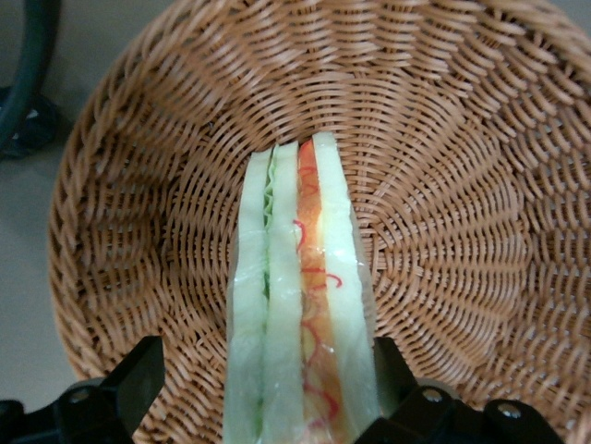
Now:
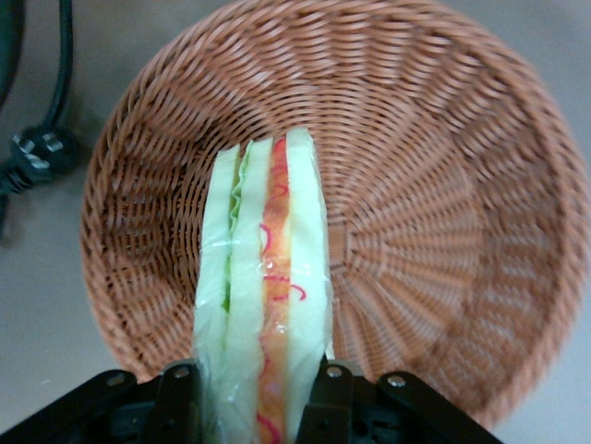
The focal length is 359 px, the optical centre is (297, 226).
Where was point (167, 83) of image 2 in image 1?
[177, 47]
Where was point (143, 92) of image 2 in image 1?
[146, 56]
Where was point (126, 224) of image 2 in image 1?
[109, 217]
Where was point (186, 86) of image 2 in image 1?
[200, 54]
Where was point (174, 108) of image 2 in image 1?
[182, 81]
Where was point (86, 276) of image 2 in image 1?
[52, 278]
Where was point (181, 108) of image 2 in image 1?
[190, 82]
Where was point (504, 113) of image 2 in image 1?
[574, 123]
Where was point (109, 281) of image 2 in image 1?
[81, 287]
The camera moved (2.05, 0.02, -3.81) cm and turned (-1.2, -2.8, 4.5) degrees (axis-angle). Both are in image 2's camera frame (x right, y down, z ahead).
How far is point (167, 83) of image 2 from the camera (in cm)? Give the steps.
In image 1: (177, 47)
Lens distortion: small
Without the rotation = (177, 47) rotated by (1.2, 2.8, -4.5) degrees = (181, 50)
Disparity in y = 50 − 83 = -33 px
Pixels from centre = 50 − 226 = -176 px
Depth = (focal length × move down − pixels from centre × move ahead) / disparity = (359 × 0.02 − (-176) × (-3.81)) / (-33) = (7.18 − 670.56) / (-33) = -663.38 / (-33) = 20.1 cm
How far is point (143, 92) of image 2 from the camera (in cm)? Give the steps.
In image 1: (146, 56)
Lens distortion: small
Without the rotation = (146, 56) rotated by (1.2, 2.8, -4.5) degrees = (152, 62)
Disparity in y = 62 − 92 = -30 px
Pixels from centre = 62 − 226 = -164 px
Depth = (focal length × move down − pixels from centre × move ahead) / disparity = (359 × 0.02 − (-164) × (-3.81)) / (-30) = (7.18 − 624.84) / (-30) = -617.66 / (-30) = 20.6 cm
